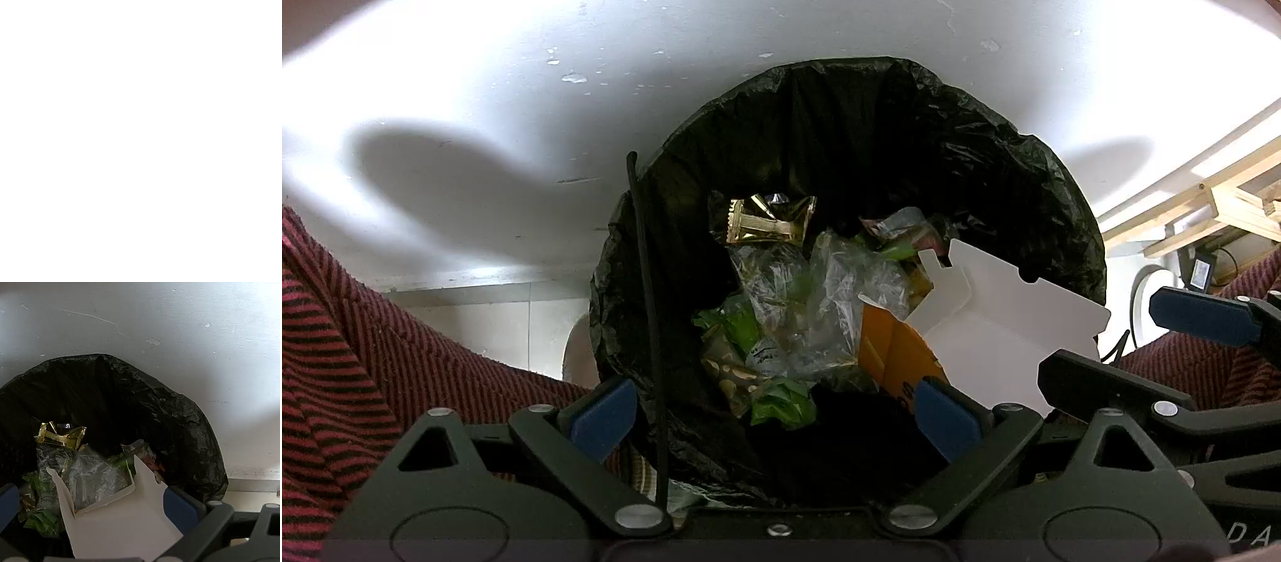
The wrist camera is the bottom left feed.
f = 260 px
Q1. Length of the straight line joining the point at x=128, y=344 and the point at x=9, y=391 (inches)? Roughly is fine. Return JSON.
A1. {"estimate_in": 6}

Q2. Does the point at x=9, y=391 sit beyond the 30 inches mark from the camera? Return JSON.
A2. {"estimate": false}

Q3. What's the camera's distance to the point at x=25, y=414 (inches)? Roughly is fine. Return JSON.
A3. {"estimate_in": 13}

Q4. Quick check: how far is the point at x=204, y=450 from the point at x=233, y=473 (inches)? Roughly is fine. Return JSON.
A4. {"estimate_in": 12}

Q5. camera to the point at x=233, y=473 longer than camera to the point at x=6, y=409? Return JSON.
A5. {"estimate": true}

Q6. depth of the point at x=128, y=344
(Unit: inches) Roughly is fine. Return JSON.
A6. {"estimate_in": 11}

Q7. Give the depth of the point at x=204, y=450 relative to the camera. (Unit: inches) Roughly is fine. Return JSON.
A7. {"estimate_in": 10}

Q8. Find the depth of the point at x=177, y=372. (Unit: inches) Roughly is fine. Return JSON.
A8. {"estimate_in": 12}

